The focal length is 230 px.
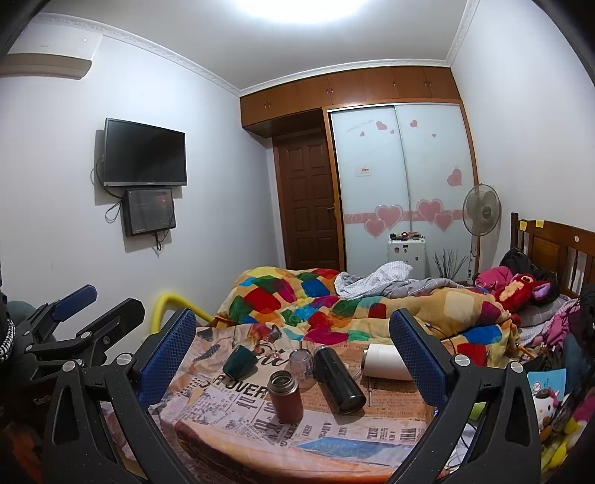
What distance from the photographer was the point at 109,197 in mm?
1038

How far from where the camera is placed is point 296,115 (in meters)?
2.308

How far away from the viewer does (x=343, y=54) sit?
165.1cm

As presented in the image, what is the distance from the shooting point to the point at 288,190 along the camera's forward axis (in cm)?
309.5

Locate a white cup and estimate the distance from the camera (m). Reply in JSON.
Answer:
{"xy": [385, 361], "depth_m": 0.431}

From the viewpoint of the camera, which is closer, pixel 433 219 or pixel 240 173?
pixel 433 219

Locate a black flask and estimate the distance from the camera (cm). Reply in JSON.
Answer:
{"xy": [339, 380], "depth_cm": 42.0}

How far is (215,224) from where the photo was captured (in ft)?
6.656

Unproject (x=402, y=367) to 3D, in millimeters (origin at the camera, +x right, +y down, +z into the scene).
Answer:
(244, 265, 407)

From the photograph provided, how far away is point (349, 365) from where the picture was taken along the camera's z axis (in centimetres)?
57.4

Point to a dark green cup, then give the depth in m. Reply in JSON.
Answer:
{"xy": [240, 360], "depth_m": 0.536}

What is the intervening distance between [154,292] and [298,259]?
7.031 feet

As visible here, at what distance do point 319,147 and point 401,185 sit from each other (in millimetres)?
1276

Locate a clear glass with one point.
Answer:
(302, 363)

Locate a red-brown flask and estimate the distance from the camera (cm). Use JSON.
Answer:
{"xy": [285, 395], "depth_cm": 35.0}

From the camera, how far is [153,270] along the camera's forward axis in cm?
135.3

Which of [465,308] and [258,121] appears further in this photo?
[258,121]

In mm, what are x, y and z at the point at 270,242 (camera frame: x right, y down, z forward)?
(-266, -42, 3084)

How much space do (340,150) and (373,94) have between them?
75.1 cm

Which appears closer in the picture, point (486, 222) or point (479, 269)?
point (486, 222)

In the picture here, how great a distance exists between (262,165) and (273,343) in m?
2.623

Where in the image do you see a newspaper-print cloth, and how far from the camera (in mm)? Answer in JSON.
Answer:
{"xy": [231, 406], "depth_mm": 433}

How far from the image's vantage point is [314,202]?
2984mm
